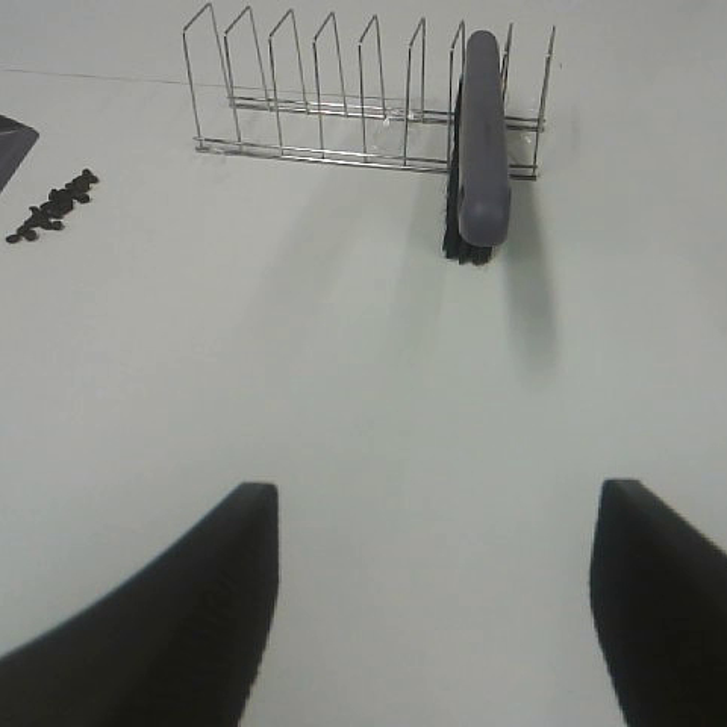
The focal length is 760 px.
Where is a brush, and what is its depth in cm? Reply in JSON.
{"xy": [482, 146], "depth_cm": 42.6}
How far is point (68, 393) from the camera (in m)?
0.46
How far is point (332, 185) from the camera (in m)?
0.63
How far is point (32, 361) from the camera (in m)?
0.48
